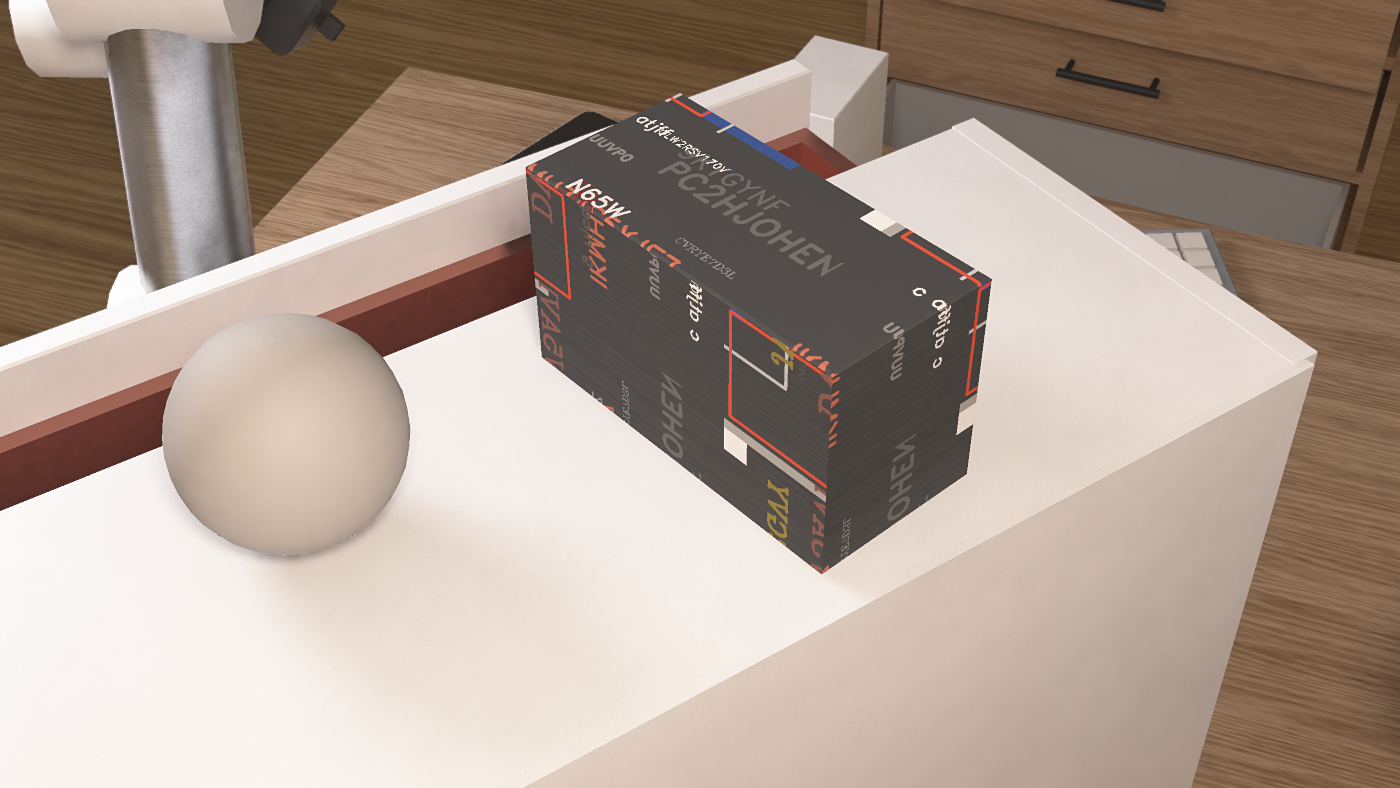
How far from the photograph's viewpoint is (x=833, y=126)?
1.087m

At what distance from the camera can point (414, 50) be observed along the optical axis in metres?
2.605

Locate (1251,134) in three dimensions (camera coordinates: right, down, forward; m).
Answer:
(0.647, -0.305, 2.068)

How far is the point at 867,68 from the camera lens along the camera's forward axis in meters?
1.130

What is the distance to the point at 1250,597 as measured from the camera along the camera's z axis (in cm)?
91.1

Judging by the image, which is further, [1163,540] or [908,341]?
[1163,540]

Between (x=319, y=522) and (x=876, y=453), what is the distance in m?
0.150

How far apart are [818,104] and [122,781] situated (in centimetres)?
74.6

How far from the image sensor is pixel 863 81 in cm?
111.8

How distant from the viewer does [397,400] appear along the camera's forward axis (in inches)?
18.94

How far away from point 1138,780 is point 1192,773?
0.040 m

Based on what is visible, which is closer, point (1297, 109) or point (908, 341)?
point (908, 341)

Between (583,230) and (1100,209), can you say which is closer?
(583,230)

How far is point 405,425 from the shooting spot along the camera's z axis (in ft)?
1.585

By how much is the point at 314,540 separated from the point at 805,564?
13.5 cm

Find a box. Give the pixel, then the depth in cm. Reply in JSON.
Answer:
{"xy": [758, 324], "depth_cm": 45.8}

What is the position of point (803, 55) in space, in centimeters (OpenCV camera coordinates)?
(6.7, -21.9, 114.2)

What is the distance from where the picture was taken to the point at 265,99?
2.505m
